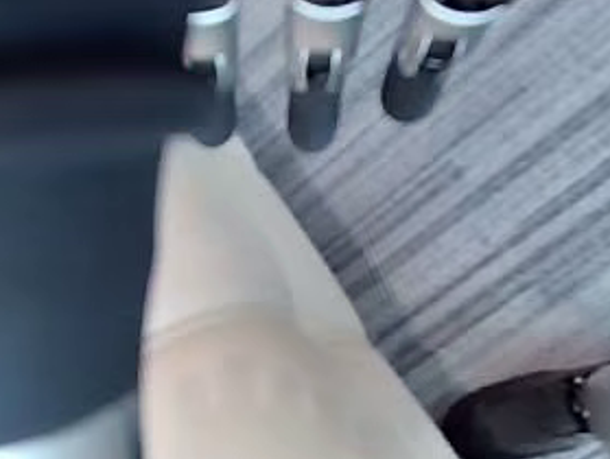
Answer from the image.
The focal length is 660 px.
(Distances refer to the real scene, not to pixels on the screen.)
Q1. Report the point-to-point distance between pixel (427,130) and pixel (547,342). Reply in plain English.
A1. 21.1 centimetres or so.

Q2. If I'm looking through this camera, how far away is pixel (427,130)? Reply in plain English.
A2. Roughly 62.7 centimetres.

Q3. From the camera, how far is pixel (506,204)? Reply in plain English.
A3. Around 59.4 centimetres.

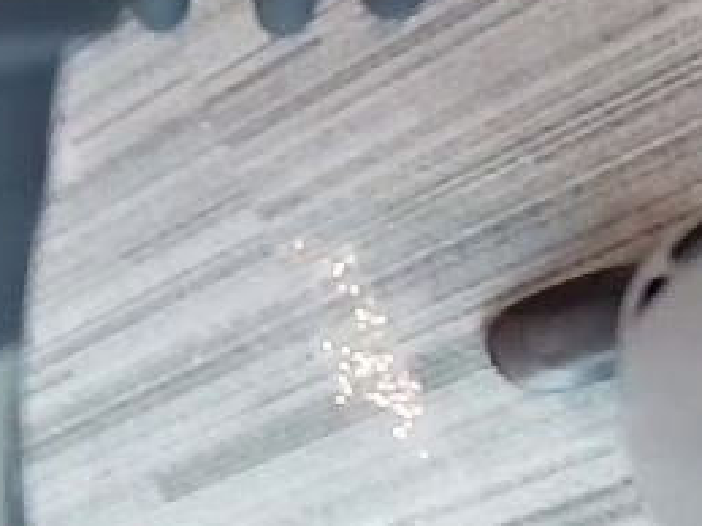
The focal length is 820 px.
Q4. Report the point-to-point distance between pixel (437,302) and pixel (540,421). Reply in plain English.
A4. 10.3 centimetres or so.

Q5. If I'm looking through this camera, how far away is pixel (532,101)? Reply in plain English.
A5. Roughly 60.9 centimetres.

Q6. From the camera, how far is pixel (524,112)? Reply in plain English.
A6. Around 60.9 centimetres.

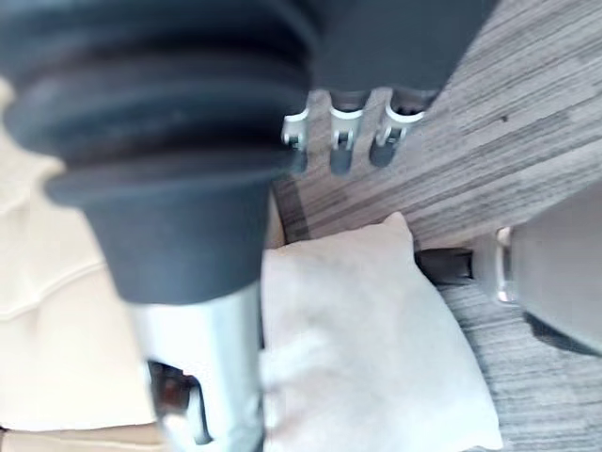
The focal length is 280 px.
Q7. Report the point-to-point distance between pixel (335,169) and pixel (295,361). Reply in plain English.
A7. 20.1 centimetres or so.

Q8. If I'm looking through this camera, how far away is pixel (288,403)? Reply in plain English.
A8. Roughly 28.2 centimetres.

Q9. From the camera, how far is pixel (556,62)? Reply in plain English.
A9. Around 44.1 centimetres.

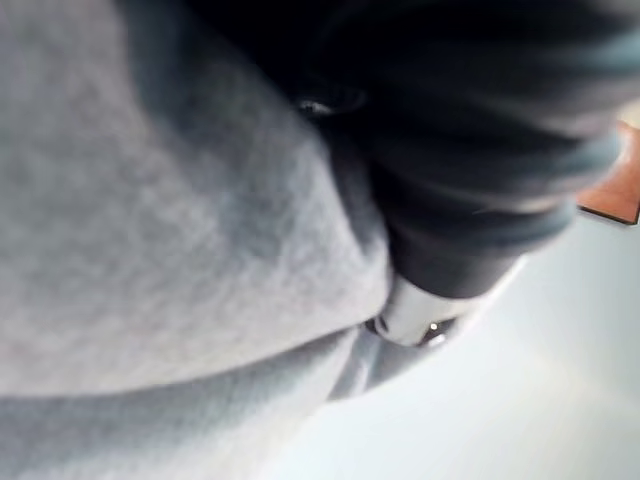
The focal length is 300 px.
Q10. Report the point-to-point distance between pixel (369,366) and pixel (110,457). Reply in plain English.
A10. 6.9 centimetres or so.

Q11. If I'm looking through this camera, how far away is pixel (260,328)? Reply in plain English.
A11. Roughly 5.4 centimetres.

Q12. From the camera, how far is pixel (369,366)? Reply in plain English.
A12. Around 9.7 centimetres.

